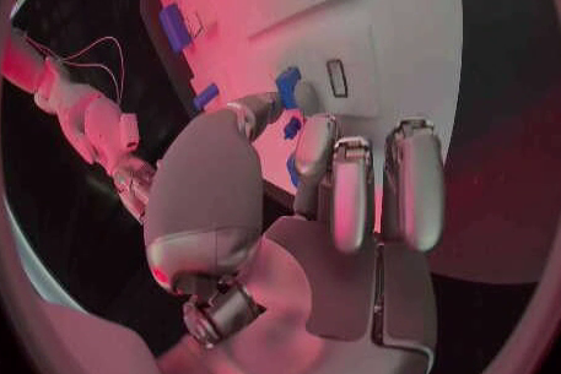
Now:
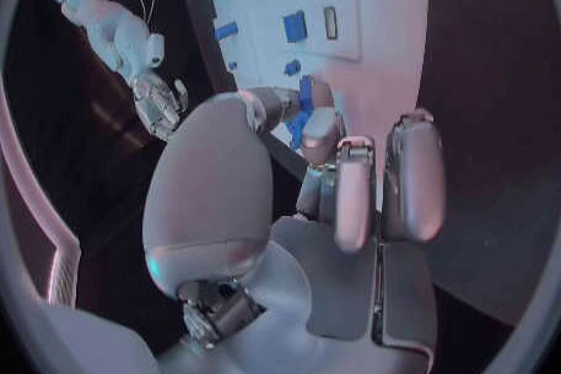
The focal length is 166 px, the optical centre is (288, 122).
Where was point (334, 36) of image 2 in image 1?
[343, 93]
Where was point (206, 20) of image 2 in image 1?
[183, 80]
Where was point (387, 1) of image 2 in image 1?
[411, 41]
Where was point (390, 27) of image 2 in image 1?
[417, 72]
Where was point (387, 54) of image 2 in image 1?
[413, 104]
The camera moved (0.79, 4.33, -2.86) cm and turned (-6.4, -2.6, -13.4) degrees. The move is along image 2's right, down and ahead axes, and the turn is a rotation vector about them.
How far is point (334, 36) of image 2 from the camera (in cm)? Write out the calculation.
In image 1: (343, 93)
Lens distortion: too large to triangulate
Estimated depth: about 13.7 cm
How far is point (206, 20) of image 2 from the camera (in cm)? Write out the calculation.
In image 1: (183, 80)
Lens distortion: too large to triangulate
Estimated depth: about 39.9 cm
